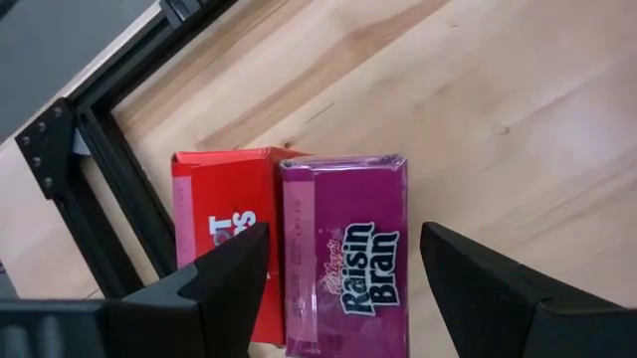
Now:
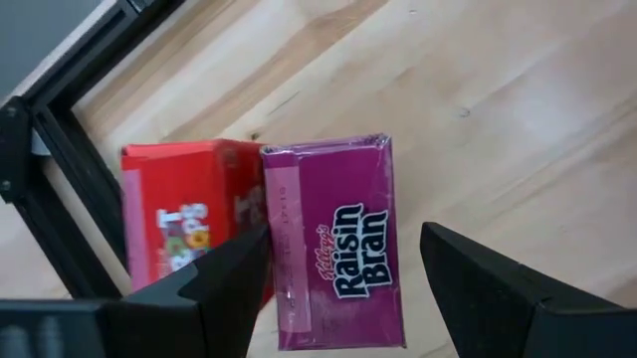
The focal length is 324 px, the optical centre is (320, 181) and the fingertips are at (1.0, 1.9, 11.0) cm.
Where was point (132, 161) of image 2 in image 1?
[184, 168]
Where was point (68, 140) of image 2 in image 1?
[107, 141]
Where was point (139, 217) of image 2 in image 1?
[190, 223]
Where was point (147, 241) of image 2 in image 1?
[196, 246]
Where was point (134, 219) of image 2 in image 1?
[185, 224]
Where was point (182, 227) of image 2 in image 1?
[232, 234]
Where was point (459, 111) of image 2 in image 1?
[498, 129]
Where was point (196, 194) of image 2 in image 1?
[246, 202]
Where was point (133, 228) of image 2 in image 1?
[183, 233]
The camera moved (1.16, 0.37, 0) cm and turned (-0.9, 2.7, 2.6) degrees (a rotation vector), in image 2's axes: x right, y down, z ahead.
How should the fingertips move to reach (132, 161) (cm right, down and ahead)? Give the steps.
Match in image 1: (184, 168)
Lens distortion: small
With the camera's turn undone = (184, 168) rotated by (0.9, -2.7, -2.6) degrees = (165, 169)
Parallax in x = 165 - 132 = 33 px
Pixels from centre = 165 - 320 = -155 px
Depth = (focal length · move right - pixels from centre · move ahead) / parallax = (324 · 1.16 - (-155) · 0) / 33 = (375.84 - 0) / 33 = 375.84 / 33 = 11.4 cm
Right of the camera = (x - centre x) · depth / focal length = (132 - 320) · 11.4 / 324 = -6.6 cm
Down from the camera = (y - centre y) · depth / focal length = (161 - 181) · 11.4 / 324 = -0.7 cm
From the fingertips = (right, down, depth) - fingertips = (-6.6, -0.7, 11.4) - (1.0, 1.9, 11.0) = (-7.6, -2.6, 0.4) cm
Between the fingers? no
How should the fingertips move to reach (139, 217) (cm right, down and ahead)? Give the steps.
Match in image 1: (190, 223)
Lens distortion: small
With the camera's turn undone = (190, 223) rotated by (0.9, -2.7, -2.6) degrees = (174, 225)
Parallax in x = 174 - 139 = 35 px
Pixels from centre = 174 - 320 = -146 px
Depth = (focal length · move right - pixels from centre · move ahead) / parallax = (324 · 1.16 - (-146) · 0) / 35 = (375.84 - 0) / 35 = 375.84 / 35 = 10.7 cm
Right of the camera = (x - centre x) · depth / focal length = (139 - 320) · 10.7 / 324 = -6.0 cm
Down from the camera = (y - centre y) · depth / focal length = (217 - 181) · 10.7 / 324 = 1.2 cm
From the fingertips = (right, down, depth) - fingertips = (-6.0, 1.2, 10.7) - (1.0, 1.9, 11.0) = (-7.0, -0.7, -0.3) cm
Between the fingers? no
